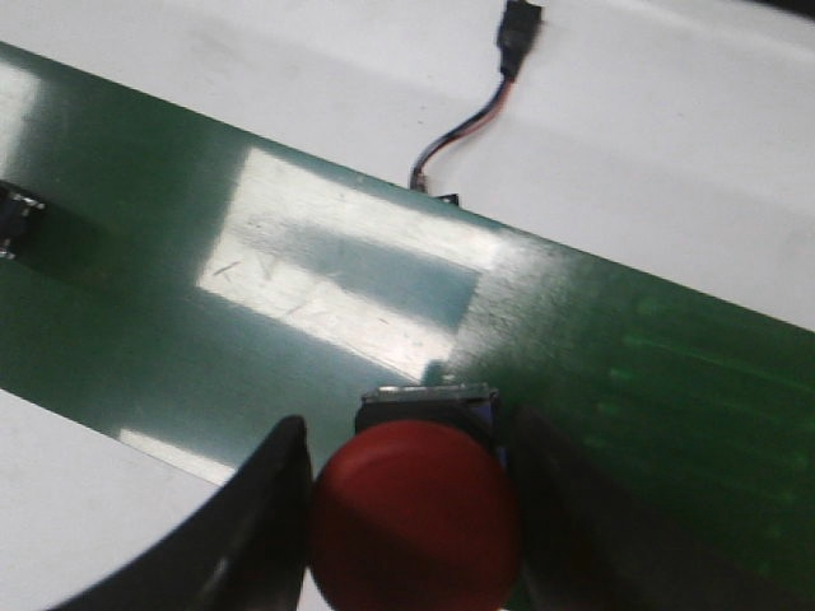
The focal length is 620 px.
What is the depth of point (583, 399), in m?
0.249
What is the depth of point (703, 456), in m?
0.241
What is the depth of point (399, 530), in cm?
9.5
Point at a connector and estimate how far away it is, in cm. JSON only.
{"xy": [518, 28], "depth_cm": 33.5}
